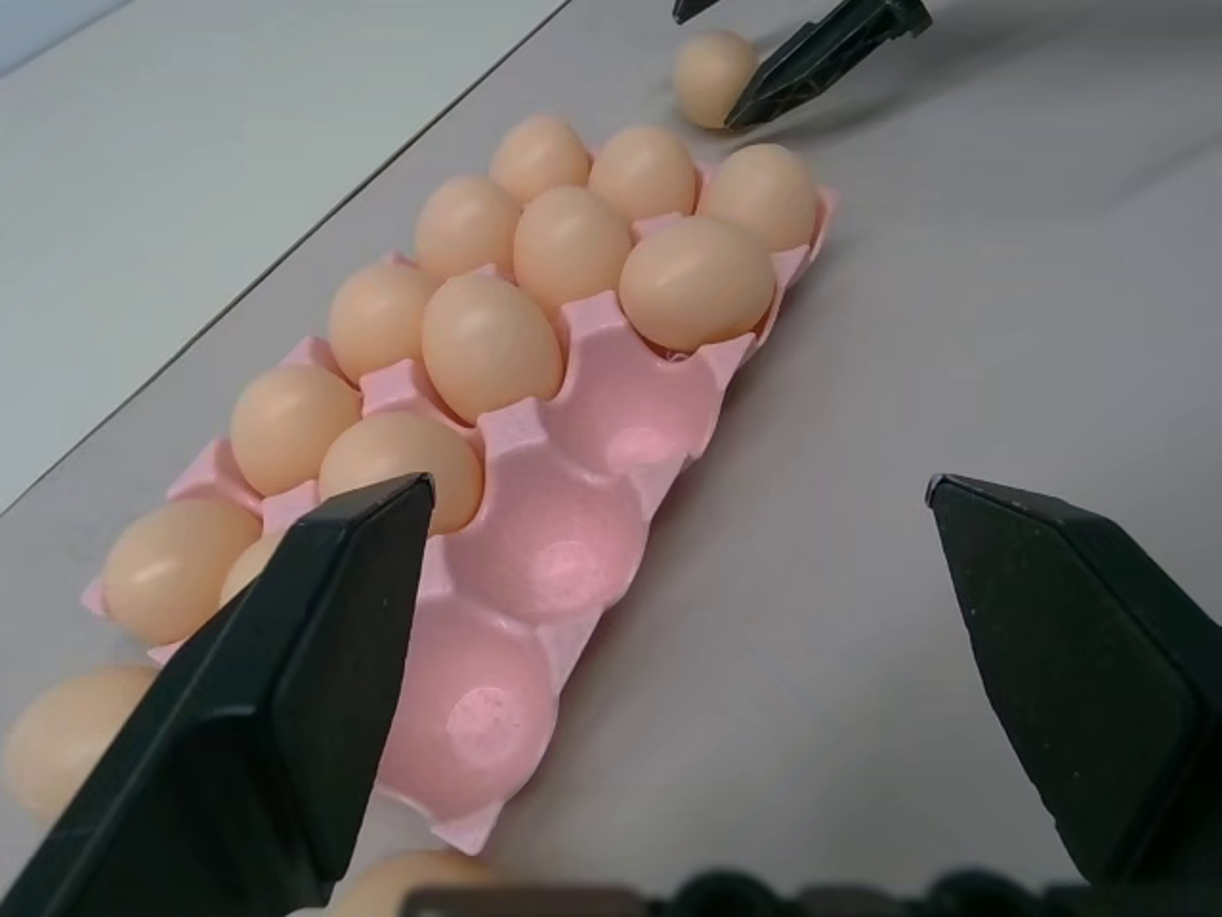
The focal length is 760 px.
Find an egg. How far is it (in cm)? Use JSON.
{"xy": [697, 281], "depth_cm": 20.4}
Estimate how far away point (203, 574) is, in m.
0.185
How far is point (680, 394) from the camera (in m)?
0.214
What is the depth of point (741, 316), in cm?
21.0
